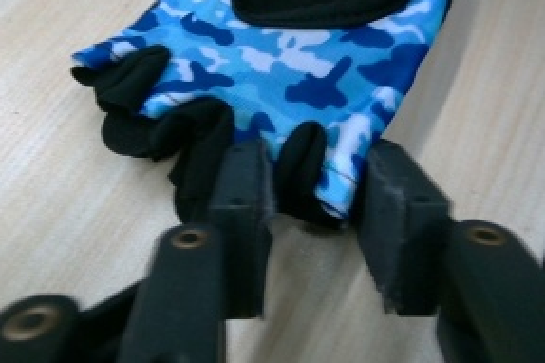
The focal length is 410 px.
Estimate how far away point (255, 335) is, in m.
0.101
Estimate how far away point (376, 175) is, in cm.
8.2
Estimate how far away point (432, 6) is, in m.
0.116
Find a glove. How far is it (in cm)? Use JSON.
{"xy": [272, 52], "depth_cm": 12.4}
